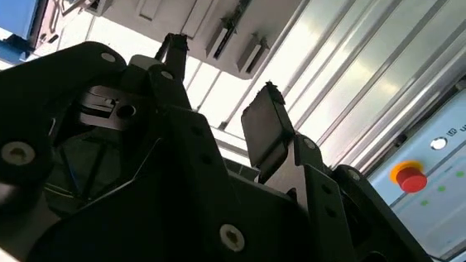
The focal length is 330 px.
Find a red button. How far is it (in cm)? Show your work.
Position in the image: (411, 180)
Edge pixels: (401, 170), (420, 189)
Size in pixels = √((420 − 401)² + (189 − 170)²) = 27 px
Physical size ≈ 2.9 cm
Depth = focal length × physical size ÷ size in pixels = 330 × 2.9 ÷ 27 = 35.4 cm
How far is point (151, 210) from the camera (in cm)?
7.1
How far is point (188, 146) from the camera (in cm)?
8.0
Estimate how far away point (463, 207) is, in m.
0.419
